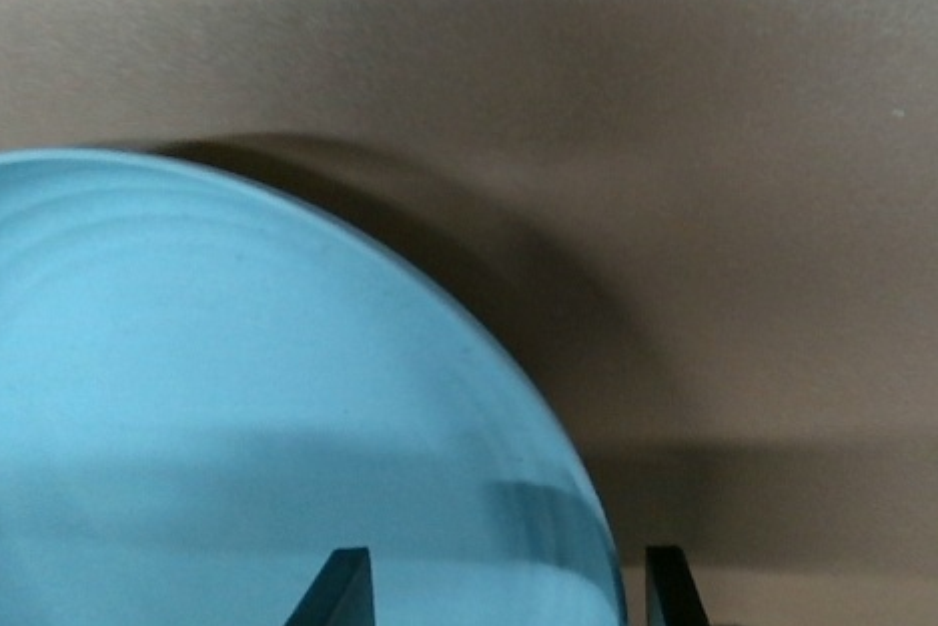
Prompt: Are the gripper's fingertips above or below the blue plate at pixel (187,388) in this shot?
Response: below

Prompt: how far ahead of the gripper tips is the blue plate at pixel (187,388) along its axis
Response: 23mm

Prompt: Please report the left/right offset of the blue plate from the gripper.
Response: left 77mm

